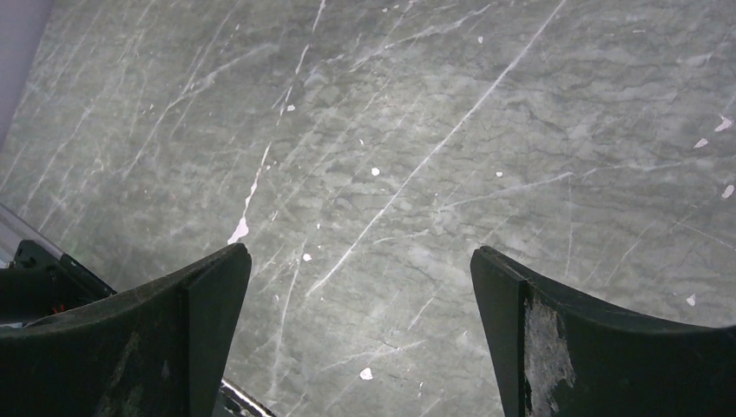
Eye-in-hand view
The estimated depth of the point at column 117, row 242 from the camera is 44 cm.
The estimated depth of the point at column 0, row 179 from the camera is 57 cm.
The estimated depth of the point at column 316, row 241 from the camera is 33 cm.
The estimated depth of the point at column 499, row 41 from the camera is 29 cm.
